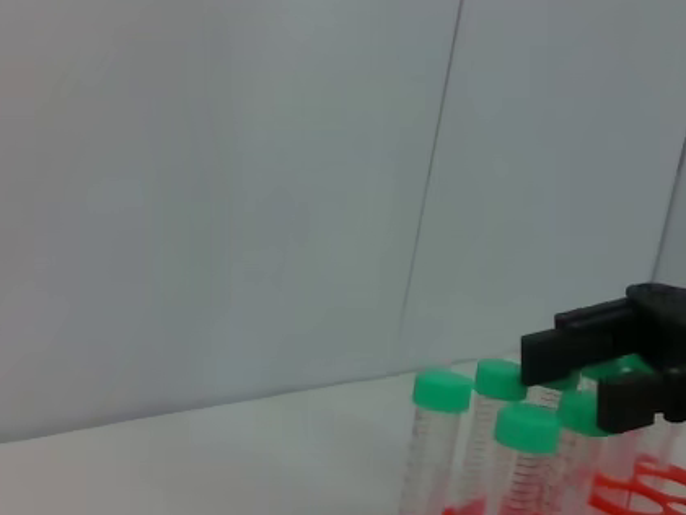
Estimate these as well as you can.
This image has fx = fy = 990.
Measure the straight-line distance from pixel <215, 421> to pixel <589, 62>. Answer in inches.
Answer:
about 17.3 inches
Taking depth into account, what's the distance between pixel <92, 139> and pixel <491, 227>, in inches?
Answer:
about 14.5 inches
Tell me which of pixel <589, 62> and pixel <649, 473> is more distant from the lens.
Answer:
pixel <589, 62>
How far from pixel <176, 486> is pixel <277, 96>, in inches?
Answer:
about 9.4 inches
